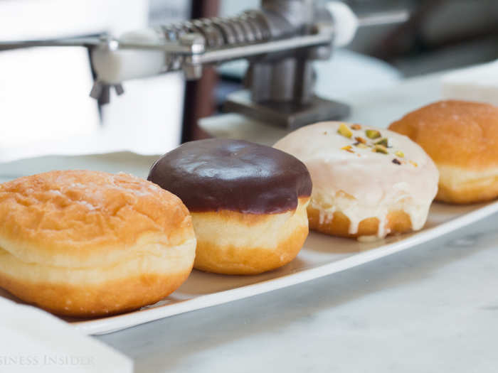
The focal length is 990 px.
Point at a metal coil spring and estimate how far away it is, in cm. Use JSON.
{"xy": [219, 32], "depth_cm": 71.4}
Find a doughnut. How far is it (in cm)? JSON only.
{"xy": [239, 202], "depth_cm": 50.3}
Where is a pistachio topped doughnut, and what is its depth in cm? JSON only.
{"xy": [363, 178], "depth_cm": 55.8}
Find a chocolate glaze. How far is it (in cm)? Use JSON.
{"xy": [232, 177], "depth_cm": 50.9}
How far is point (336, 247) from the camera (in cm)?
56.2
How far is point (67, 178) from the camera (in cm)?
48.9
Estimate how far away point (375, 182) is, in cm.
55.8
